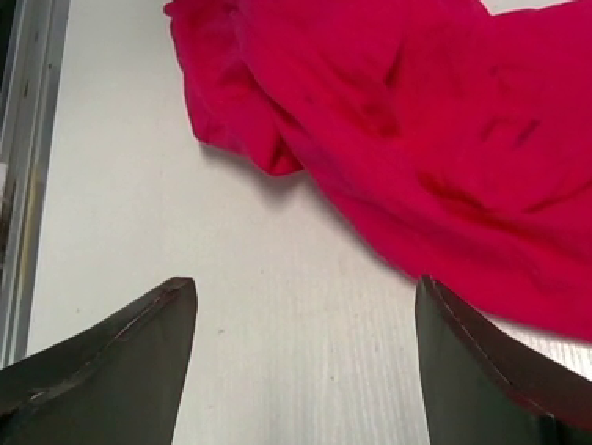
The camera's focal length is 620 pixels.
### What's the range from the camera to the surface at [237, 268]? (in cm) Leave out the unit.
36.6

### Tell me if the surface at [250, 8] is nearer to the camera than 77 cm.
Yes.

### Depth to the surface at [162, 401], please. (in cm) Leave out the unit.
12.4

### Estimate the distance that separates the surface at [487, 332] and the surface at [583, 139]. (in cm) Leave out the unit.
25.1

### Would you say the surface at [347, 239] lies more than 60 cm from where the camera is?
No.

